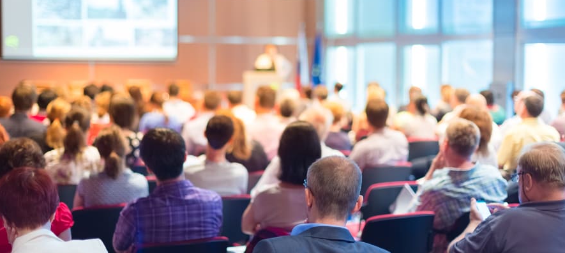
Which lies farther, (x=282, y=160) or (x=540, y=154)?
(x=282, y=160)

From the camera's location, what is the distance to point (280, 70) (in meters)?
14.3

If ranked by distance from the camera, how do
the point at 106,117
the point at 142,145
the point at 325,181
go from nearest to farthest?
the point at 325,181 < the point at 142,145 < the point at 106,117

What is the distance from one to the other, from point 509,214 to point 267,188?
1.41 m

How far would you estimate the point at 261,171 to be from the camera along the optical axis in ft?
18.8

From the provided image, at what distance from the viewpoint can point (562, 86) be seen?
30.0 feet

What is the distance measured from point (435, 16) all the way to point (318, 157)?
8932 millimetres

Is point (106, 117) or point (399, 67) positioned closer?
point (106, 117)

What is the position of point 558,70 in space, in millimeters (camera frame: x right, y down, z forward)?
(3768, -763, 9170)

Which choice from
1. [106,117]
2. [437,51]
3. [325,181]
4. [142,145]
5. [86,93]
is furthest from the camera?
[437,51]

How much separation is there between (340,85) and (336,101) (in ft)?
6.57

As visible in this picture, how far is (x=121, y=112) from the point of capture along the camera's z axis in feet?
18.9

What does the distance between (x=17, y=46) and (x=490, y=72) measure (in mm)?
8239

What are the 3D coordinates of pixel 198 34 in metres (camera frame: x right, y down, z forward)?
(-1.73, -1.90, 13.83)

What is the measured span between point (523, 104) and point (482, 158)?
1.08 metres

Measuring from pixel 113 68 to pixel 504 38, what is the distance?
284 inches

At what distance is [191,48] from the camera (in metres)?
13.8

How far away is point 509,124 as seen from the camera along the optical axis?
6.39 m

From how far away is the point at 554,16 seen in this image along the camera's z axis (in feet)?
30.0

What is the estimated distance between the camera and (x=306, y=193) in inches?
90.9

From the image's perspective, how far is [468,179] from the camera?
151 inches

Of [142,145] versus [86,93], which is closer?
[142,145]

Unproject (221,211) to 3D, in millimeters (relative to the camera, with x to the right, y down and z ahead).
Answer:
(-330, 458, 3591)
